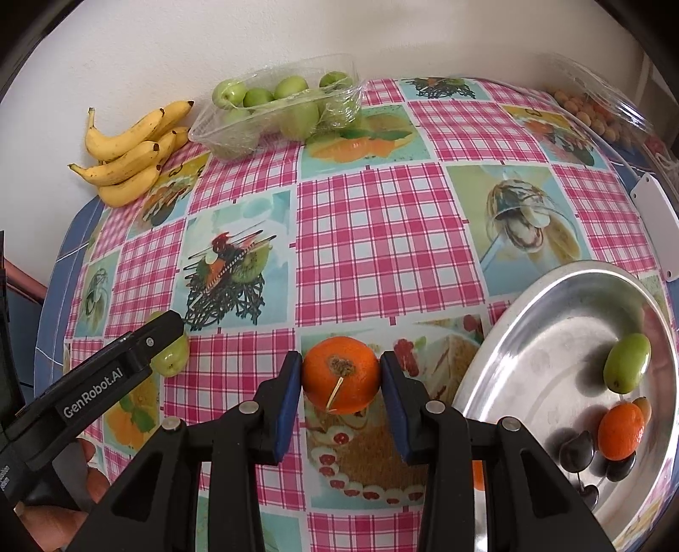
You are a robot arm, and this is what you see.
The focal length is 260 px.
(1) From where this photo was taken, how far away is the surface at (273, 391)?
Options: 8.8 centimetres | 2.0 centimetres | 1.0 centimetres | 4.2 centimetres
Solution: 8.8 centimetres
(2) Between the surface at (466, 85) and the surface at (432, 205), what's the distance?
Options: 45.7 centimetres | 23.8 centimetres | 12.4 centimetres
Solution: 23.8 centimetres
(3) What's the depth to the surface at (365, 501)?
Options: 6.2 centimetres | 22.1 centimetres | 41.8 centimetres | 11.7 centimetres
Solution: 11.7 centimetres
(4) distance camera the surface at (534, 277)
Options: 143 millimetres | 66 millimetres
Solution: 143 millimetres
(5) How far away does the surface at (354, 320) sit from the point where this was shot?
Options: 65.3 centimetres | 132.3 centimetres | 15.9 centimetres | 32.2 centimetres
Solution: 15.9 centimetres
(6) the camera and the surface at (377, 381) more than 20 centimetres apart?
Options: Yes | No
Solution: No
